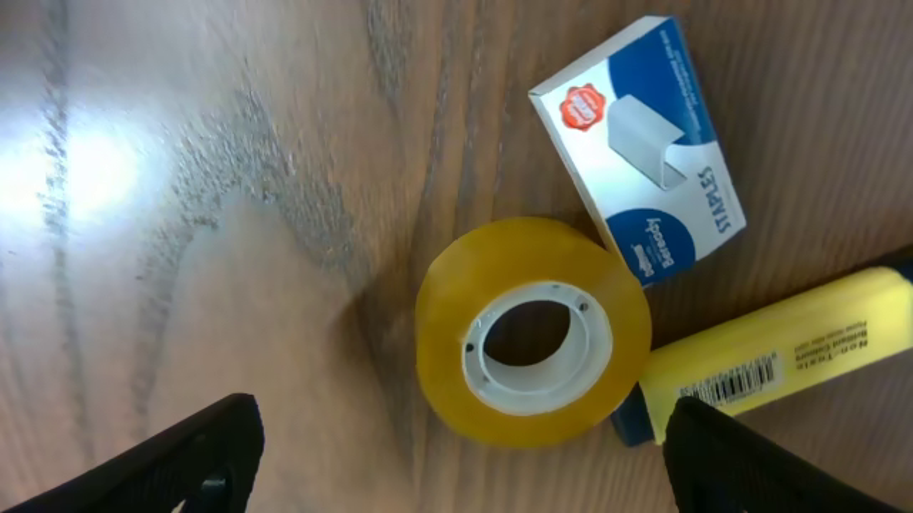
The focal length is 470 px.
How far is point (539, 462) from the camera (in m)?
0.14
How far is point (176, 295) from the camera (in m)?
0.11
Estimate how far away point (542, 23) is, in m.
0.10
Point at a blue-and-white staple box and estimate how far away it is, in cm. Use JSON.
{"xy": [642, 144], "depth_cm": 9.6}
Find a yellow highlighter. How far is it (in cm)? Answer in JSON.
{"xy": [782, 354], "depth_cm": 12.0}
